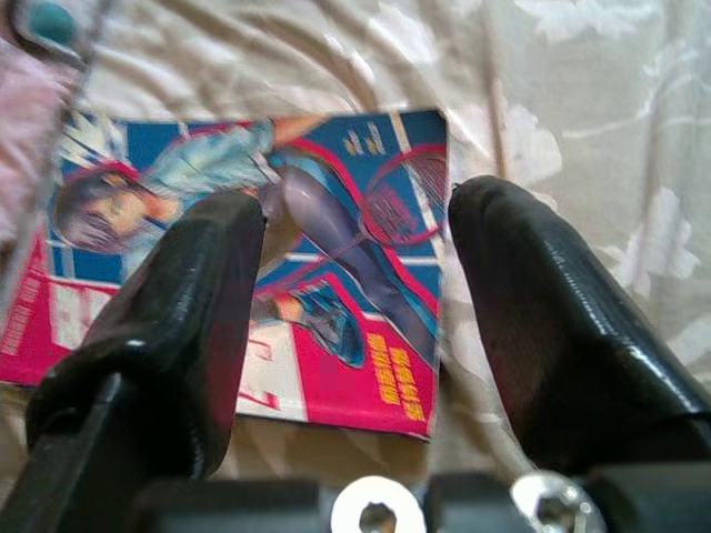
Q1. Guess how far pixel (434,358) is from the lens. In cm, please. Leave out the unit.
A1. 18.0

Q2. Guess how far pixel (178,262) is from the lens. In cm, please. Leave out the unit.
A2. 6.4

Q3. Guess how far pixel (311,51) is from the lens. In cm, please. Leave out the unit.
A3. 25.9

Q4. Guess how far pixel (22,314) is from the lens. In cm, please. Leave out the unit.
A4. 21.3

